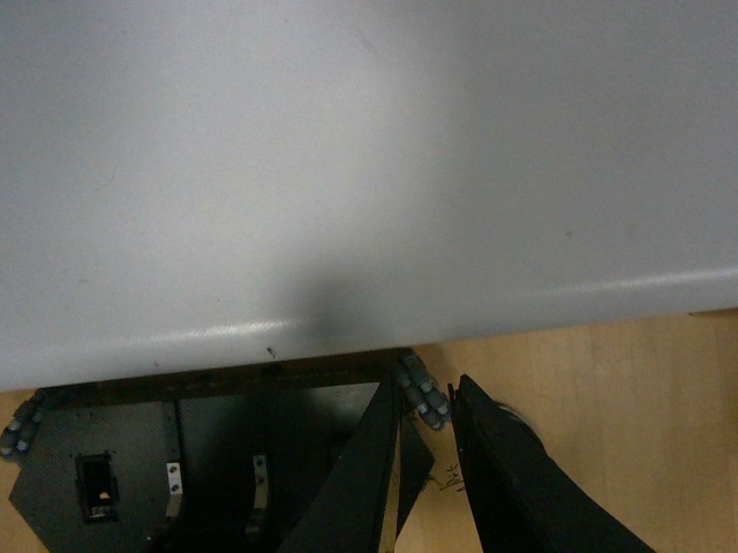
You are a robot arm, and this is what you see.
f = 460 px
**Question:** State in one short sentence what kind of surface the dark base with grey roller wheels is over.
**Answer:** The dark base with grey roller wheels is over a light brown, wood-look surface.

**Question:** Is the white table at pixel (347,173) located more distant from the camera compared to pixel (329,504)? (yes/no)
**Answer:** yes

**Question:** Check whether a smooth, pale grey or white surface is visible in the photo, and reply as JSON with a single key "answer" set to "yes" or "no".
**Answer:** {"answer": "yes"}

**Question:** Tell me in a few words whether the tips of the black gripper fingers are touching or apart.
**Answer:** Slightly apart

